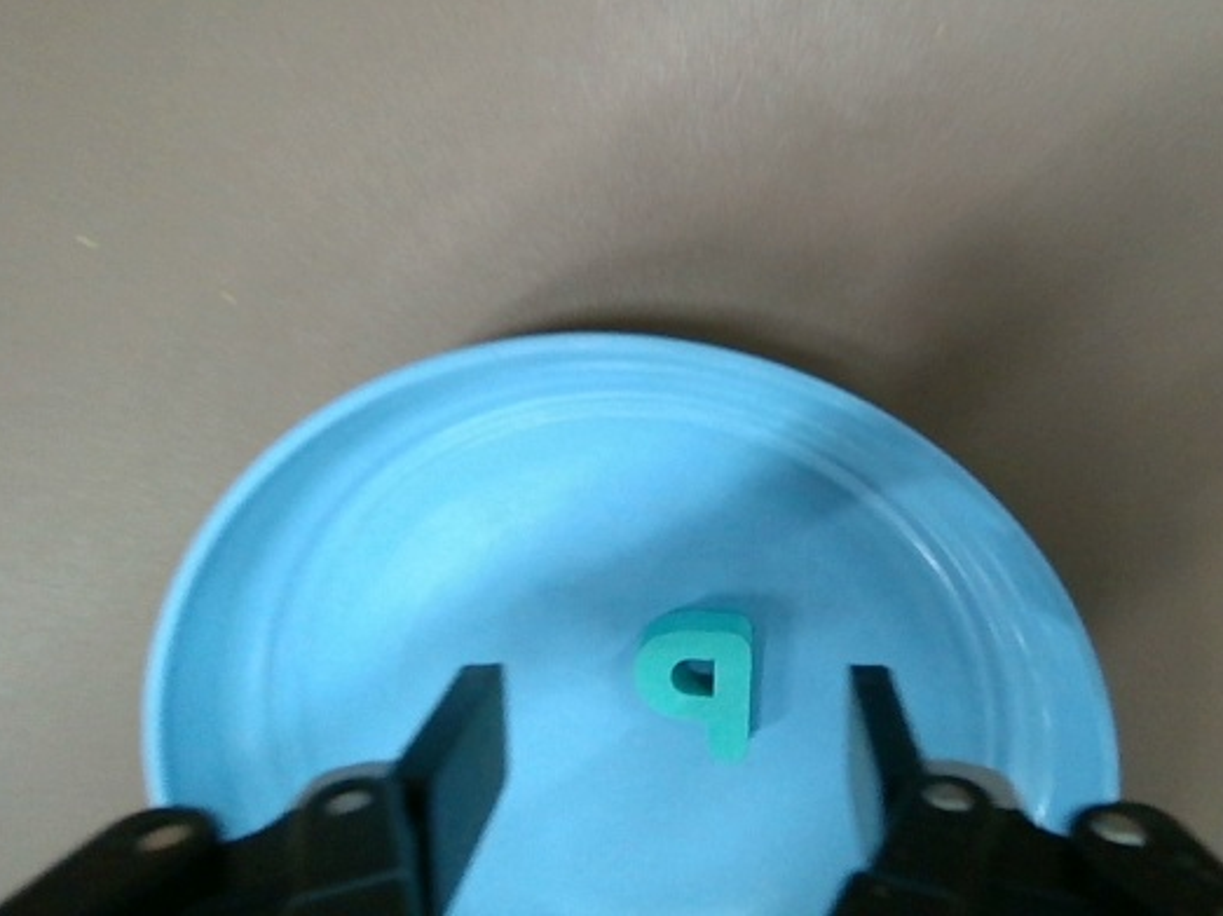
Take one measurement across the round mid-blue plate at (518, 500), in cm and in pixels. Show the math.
Physical size ≈ 18.1 cm
Opposite edges: (160, 625), (1081, 625)
Apparent size = 1081 - 160 = 921 px
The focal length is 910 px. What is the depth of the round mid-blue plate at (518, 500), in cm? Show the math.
Distance = focal length × physical size / apparent size = 910 × 18.1 / 921 = 17.9 cm
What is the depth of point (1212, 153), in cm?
17.3
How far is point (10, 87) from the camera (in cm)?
18.3
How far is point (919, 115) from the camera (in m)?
0.17
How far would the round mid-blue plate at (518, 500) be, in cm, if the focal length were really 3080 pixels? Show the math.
Distance = focal length × physical size / apparent size = 3080 × 18.1 / 921 = 60.5 cm
